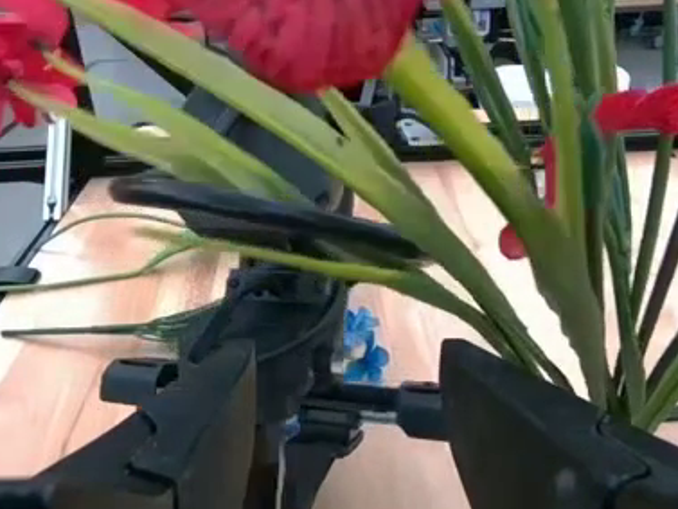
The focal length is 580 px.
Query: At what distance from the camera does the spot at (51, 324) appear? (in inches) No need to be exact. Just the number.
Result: 18
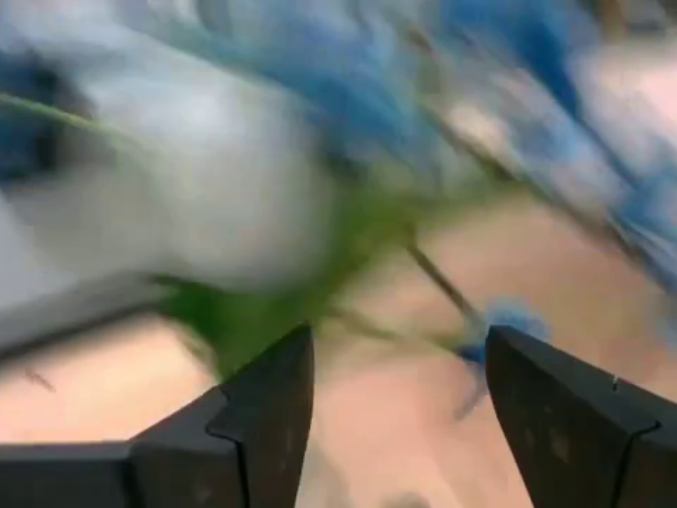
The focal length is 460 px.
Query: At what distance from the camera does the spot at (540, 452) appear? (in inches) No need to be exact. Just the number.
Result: 3
